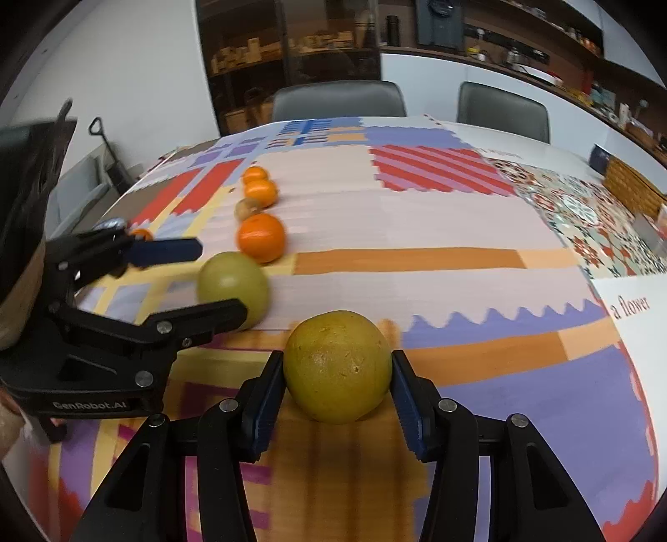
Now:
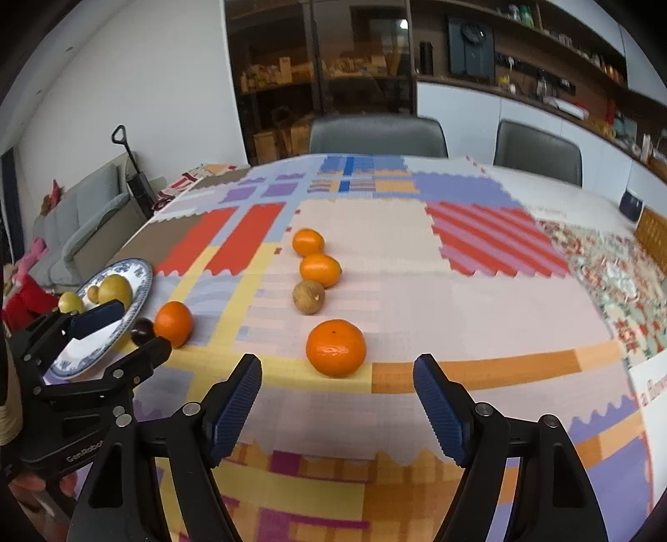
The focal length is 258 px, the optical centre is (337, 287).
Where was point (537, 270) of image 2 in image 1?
[477, 189]
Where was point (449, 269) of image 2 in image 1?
[380, 187]
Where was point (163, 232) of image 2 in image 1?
[138, 197]
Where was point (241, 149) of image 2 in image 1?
[214, 129]
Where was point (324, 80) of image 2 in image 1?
[292, 57]
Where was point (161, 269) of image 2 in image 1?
[135, 221]
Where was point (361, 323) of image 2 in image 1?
[291, 226]
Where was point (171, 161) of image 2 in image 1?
[148, 147]
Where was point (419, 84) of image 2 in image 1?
[384, 54]
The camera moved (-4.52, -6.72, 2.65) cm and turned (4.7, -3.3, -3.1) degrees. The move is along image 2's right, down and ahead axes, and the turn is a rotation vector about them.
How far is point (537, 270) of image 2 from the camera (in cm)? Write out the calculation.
Same point in image 1: (477, 189)
Lens distortion: too large to triangulate
Depth by eye ≈ 23.7 cm
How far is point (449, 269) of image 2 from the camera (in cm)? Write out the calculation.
Same point in image 1: (380, 187)
Lens distortion: too large to triangulate
Depth by eye ≈ 24.8 cm
